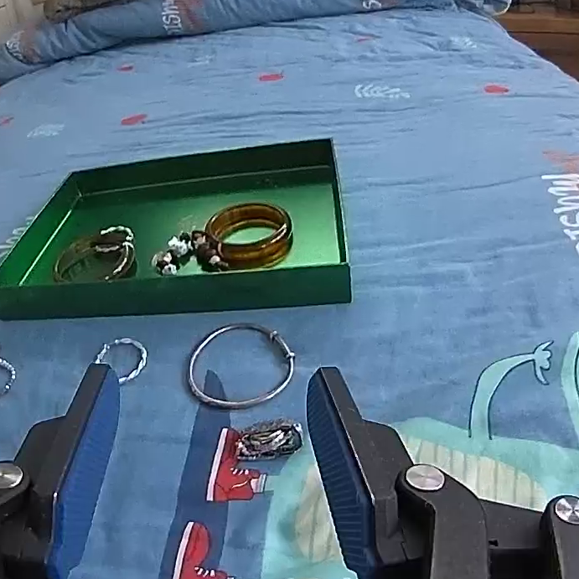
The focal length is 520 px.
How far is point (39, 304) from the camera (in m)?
0.405
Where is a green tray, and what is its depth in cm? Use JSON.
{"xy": [168, 301], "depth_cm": 38.0}
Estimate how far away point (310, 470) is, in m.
0.256
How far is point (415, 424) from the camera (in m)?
0.253
